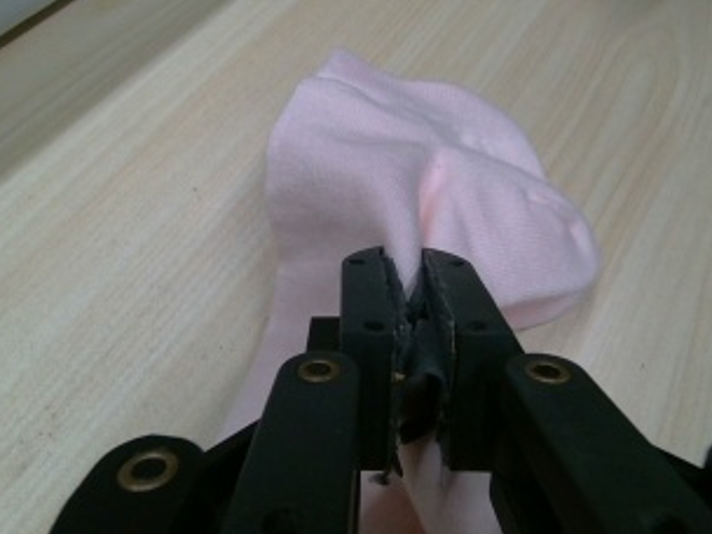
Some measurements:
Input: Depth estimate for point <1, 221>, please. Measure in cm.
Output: 14.5 centimeters
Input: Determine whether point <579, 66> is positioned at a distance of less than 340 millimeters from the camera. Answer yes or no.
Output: Yes
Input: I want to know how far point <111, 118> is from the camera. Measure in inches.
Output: 6.5 inches
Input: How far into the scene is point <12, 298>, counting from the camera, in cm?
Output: 13.5 centimeters
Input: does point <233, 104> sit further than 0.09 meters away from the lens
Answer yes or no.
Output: Yes
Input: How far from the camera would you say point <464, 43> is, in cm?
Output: 19.8 centimeters
